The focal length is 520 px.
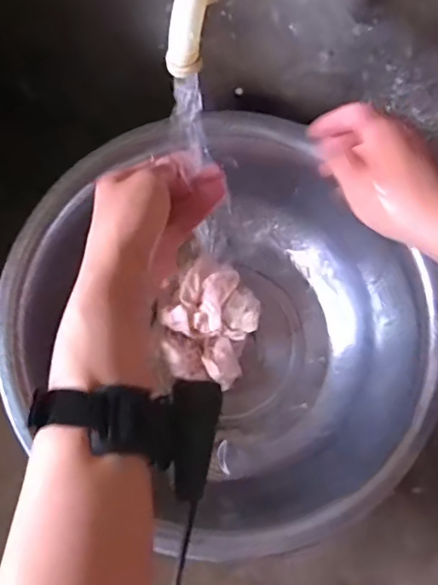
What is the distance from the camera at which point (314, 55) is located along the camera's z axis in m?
0.47

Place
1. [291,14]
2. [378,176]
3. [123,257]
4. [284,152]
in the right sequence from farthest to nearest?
[284,152] → [291,14] → [378,176] → [123,257]

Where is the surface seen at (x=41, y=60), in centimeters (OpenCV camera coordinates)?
(-20.7, -26.8, 62.0)

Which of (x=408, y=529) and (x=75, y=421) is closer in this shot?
(x=75, y=421)

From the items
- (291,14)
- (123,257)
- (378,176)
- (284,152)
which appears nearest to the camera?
(123,257)

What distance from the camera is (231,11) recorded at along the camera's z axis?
45.3 centimetres

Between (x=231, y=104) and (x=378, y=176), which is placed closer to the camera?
(x=378, y=176)

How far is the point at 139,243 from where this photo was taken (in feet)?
1.04

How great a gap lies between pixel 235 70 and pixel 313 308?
0.26 meters

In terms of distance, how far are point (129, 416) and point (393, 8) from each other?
0.35m

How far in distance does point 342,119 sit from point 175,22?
15.6cm

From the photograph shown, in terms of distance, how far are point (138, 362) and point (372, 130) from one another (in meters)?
0.22

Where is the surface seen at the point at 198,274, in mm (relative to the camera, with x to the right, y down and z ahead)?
(-23, -19, 562)

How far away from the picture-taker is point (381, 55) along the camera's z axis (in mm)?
440

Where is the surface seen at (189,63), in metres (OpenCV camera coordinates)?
(-0.017, -0.129, 0.304)

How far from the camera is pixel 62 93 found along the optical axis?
25.63 inches

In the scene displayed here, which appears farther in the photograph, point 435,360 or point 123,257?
point 435,360

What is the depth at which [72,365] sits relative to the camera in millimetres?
277

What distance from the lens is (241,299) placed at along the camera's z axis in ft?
1.86

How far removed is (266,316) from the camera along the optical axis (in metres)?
0.59

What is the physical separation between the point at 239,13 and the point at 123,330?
0.31 m

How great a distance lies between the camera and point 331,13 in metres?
0.42

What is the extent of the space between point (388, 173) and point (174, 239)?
0.16 meters
